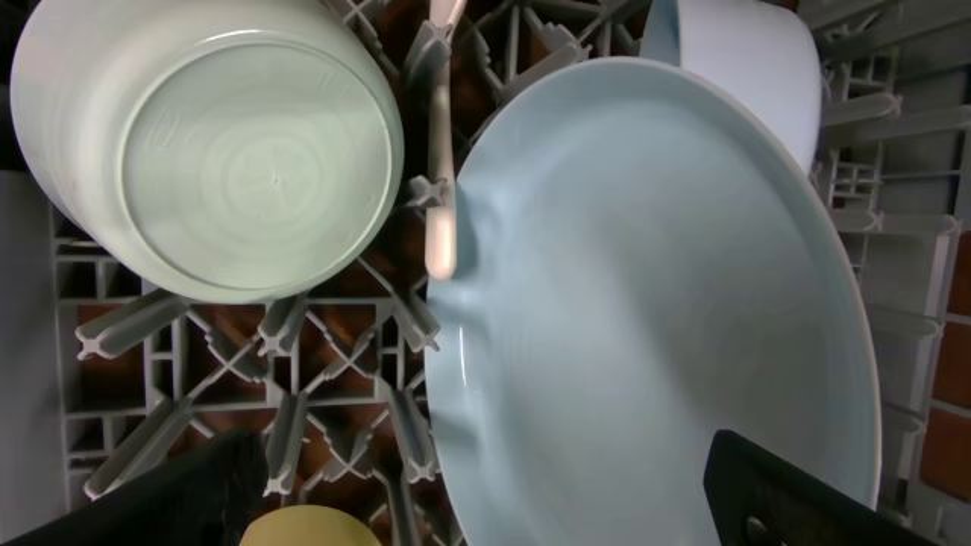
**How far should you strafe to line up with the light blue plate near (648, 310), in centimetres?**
Best guess: 5.3 centimetres to the right.

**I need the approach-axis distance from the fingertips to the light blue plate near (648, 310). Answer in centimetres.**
I'd say 6.6 centimetres.

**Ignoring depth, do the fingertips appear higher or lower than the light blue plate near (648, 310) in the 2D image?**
In the 2D image, the fingertips appear lower than the light blue plate near (648, 310).

